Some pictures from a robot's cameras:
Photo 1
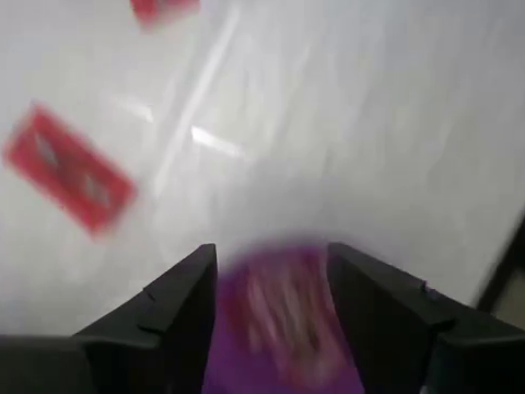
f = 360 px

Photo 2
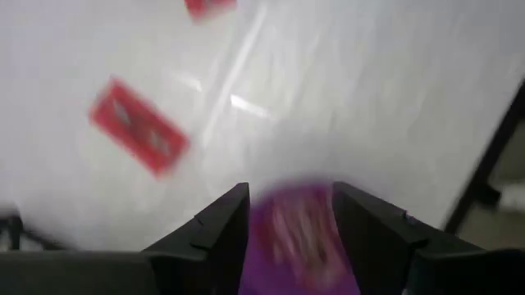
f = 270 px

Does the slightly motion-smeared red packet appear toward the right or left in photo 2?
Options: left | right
left
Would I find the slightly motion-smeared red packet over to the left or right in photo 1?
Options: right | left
left
